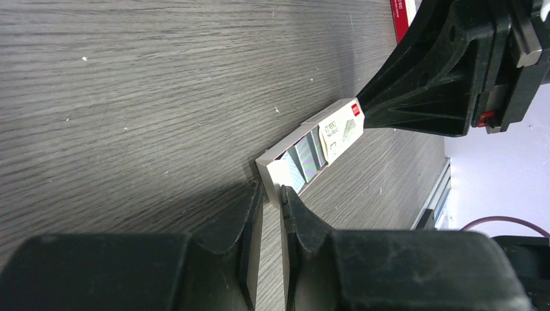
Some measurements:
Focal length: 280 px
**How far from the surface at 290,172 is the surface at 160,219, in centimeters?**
About 7.4 cm

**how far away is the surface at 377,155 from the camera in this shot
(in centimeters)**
About 29.6 cm

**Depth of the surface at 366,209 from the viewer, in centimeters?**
About 27.6 cm

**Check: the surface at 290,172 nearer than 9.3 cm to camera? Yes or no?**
No

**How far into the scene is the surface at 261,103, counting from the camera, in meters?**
About 0.160 m

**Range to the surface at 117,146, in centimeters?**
About 10.3 cm

